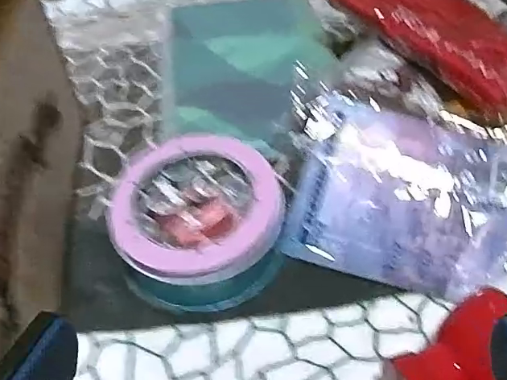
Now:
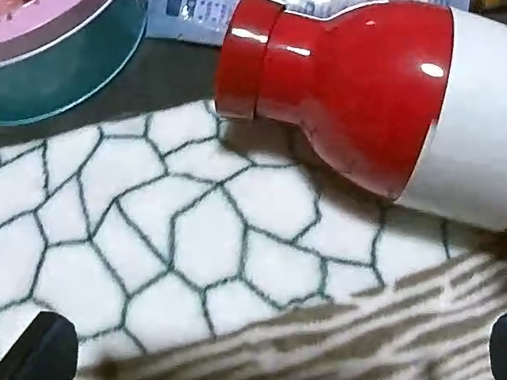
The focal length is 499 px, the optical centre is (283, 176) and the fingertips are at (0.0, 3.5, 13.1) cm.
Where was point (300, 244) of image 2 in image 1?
out of view
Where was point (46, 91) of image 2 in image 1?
[218, 296]
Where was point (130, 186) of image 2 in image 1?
[271, 364]
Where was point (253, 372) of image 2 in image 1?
out of view
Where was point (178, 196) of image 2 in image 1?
[301, 373]
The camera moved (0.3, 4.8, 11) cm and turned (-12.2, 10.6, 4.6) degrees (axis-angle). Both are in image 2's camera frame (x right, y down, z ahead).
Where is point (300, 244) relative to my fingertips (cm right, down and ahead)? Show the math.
In image 1: out of view, so can't triangulate
Estimated depth ≈ 17.5 cm
Right of the camera = (x − centre x) × depth ÷ focal length = (300 − 283) × 17.5 ÷ 499 = 0.6 cm
Down from the camera = (y − centre y) × depth ÷ focal length = (244 − 176) × 17.5 ÷ 499 = 2.4 cm
Offset = (right, down, depth) − fingertips = (0.6, 2.4, 17.5) − (0.0, 3.5, 13.1) = (0.6, -1.1, 4.4) cm
Is that point where the fingertips would close? no
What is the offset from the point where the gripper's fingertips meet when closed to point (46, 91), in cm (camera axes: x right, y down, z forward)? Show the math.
In image 1: (218, 296)
Lens distortion: too large to triangulate
Estimated depth ≈ 17.9 cm
Right of the camera ≈ -9.4 cm
Down from the camera ≈ -3.4 cm
Offset = (right, down, depth) − fingertips = (-9.4, -3.4, 17.9) − (0.0, 3.5, 13.1) = (-9.4, -6.9, 4.8) cm
Is that point where the fingertips would close? no
